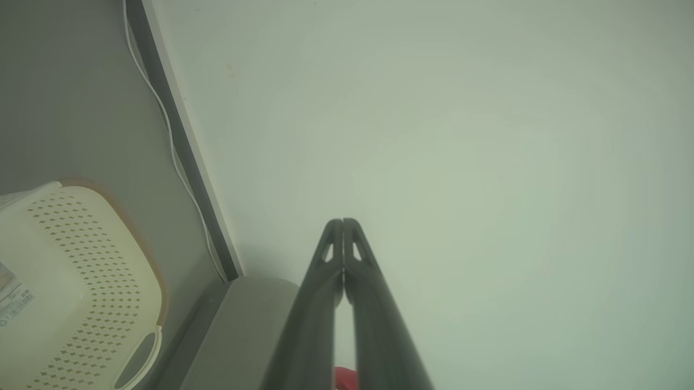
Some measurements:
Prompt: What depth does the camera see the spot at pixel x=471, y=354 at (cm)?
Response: about 115.8 centimeters

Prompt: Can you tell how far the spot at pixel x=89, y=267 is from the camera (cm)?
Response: about 43.8 centimeters

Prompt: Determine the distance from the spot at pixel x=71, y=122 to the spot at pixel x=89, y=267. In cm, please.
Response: about 26.8 centimeters

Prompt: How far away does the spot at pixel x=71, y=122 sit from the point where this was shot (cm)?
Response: about 45.5 centimeters

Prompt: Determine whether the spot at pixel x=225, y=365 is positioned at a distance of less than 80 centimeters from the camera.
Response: yes

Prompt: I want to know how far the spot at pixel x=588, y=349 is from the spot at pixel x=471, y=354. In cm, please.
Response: about 47.7 centimeters

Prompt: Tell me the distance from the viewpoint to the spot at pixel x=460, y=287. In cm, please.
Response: about 94.9 centimeters

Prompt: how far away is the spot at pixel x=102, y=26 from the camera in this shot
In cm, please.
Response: about 51.2 centimeters

